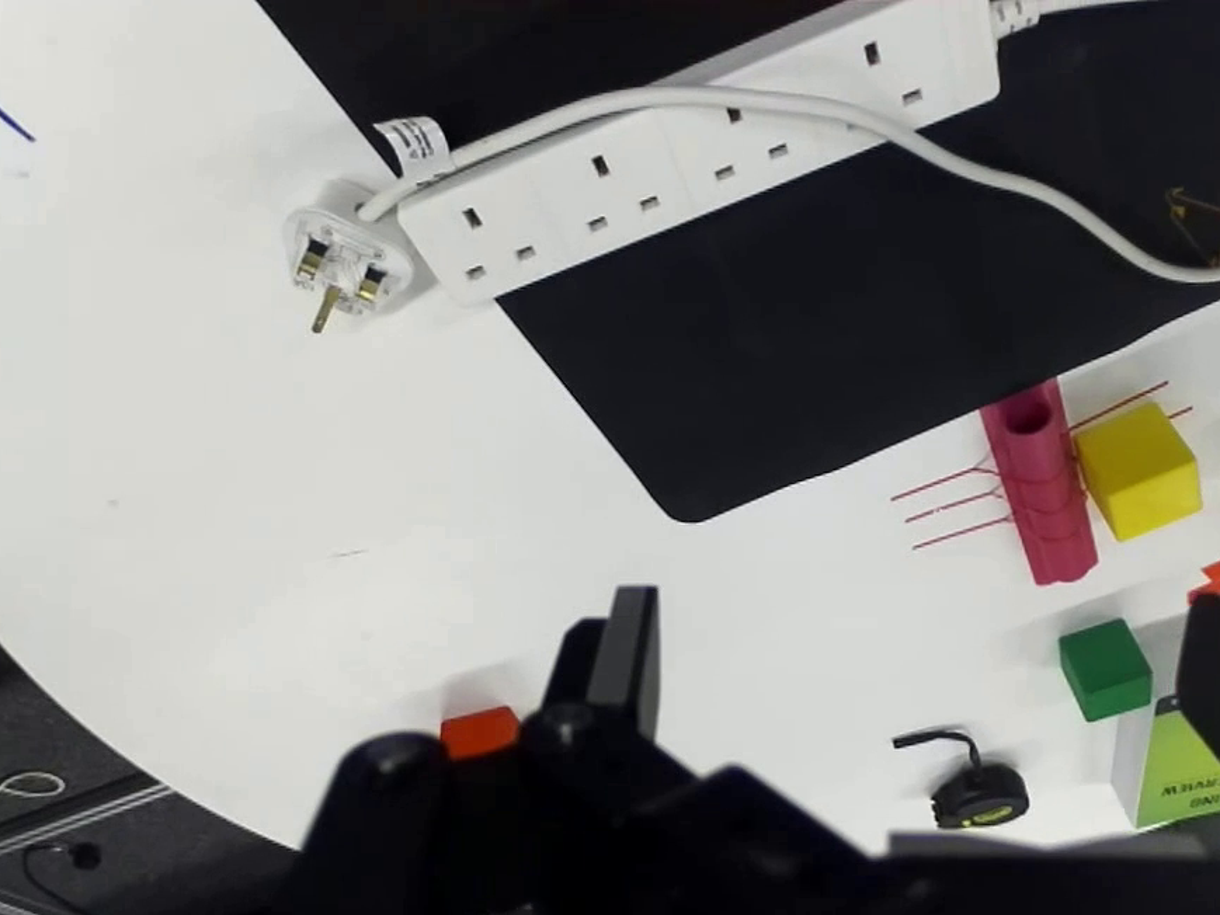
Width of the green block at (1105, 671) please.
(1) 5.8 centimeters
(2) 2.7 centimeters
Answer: (1) 5.8 centimeters
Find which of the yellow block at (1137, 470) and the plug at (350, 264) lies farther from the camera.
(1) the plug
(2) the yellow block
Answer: (2) the yellow block
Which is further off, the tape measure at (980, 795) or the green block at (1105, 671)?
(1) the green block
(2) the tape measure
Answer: (2) the tape measure
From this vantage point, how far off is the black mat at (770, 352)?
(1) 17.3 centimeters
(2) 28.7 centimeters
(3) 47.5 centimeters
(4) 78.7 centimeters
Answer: (3) 47.5 centimeters
